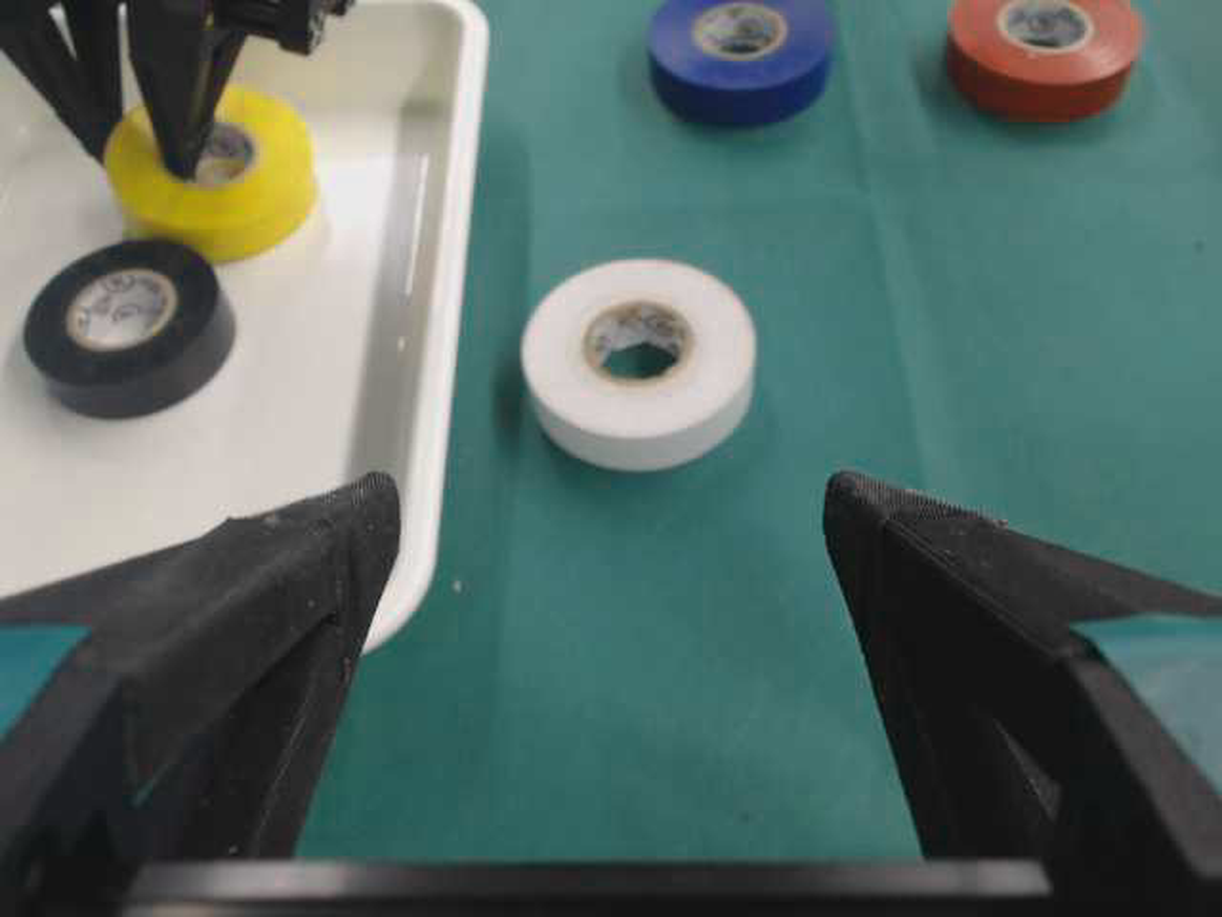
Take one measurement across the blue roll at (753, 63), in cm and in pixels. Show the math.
Actual span ≈ 7.0 cm
Endpoints: (652, 63), (831, 63)
Span in the image = 831 - 652 = 179 px
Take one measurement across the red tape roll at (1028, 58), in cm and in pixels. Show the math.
Actual span ≈ 6.9 cm
Endpoints: (948, 61), (1135, 61)
Span in the image = 1135 - 948 = 187 px
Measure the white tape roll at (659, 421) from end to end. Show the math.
Actual span ≈ 7.3 cm
Endpoints: (524, 365), (753, 365)
Span in the image = 753 - 524 = 229 px
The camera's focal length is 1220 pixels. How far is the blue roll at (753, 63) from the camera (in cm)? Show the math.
Distance from the camera = focal length * actual span / span in the image = 1220 * 7.0 / 179 = 47.7 cm
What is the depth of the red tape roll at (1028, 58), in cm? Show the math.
Distance from the camera = focal length * actual span / span in the image = 1220 * 6.9 / 187 = 45.0 cm
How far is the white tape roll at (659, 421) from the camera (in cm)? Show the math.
Distance from the camera = focal length * actual span / span in the image = 1220 * 7.3 / 229 = 38.9 cm
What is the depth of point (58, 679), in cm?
9.2
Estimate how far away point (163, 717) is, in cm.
9.5
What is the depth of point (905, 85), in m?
0.490
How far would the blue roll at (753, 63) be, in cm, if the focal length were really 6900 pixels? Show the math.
Distance from the camera = focal length * actual span / span in the image = 6900 * 7.0 / 179 = 269.8 cm
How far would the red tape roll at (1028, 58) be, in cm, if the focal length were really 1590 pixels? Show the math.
Distance from the camera = focal length * actual span / span in the image = 1590 * 6.9 / 187 = 58.7 cm
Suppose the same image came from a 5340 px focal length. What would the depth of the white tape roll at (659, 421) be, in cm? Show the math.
Distance from the camera = focal length * actual span / span in the image = 5340 * 7.3 / 229 = 170.2 cm
